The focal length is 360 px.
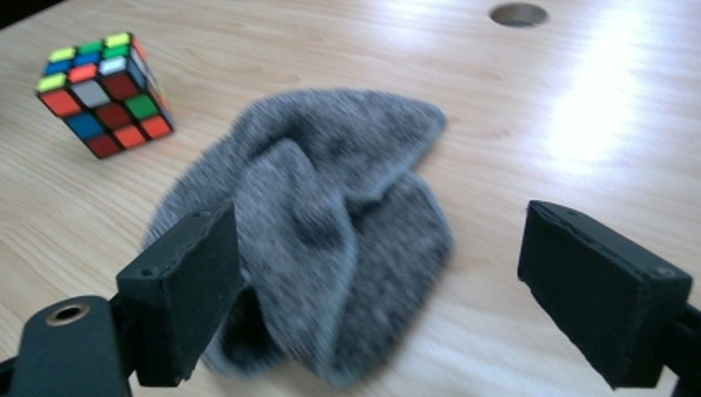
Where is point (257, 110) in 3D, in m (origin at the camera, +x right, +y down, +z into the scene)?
(-0.048, -0.046, 0.186)

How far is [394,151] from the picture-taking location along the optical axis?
205mm

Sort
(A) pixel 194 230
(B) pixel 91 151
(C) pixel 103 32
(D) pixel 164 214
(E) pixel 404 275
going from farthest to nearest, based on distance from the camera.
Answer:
(C) pixel 103 32 → (B) pixel 91 151 → (D) pixel 164 214 → (E) pixel 404 275 → (A) pixel 194 230

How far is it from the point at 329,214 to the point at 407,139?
8.9 centimetres

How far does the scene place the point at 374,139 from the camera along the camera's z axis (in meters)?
0.198

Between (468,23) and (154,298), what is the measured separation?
0.347 metres

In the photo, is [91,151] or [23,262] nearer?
[23,262]

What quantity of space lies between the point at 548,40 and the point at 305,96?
22.6 centimetres

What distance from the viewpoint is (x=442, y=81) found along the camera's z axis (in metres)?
0.272

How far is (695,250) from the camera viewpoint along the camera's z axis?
16.7cm

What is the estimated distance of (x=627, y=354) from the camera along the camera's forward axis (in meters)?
0.064

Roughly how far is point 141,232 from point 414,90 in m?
0.207

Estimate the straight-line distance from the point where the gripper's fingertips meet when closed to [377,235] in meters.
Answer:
0.055

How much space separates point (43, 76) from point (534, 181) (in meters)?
0.306

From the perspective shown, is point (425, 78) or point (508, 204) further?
point (425, 78)

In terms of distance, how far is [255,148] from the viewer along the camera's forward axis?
7.02 inches

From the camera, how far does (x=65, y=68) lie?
22.8cm

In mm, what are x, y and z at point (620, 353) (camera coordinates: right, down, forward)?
(49, 28, 65)

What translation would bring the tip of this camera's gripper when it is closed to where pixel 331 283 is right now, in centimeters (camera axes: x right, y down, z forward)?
(-1.6, 2.5, 2.0)

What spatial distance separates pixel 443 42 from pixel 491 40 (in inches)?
1.56

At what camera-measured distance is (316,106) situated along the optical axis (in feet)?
0.616

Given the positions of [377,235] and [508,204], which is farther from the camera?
[508,204]

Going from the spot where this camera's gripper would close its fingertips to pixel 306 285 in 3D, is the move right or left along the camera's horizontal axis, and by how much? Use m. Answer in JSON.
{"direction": "left", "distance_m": 0.025}

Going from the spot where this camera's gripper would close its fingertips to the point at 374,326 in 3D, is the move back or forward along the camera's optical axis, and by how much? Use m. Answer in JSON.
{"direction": "forward", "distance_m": 0.029}

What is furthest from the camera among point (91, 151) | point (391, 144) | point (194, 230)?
point (91, 151)

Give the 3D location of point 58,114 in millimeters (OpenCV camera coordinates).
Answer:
(-184, -53, 225)

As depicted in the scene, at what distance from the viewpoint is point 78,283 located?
0.633 feet
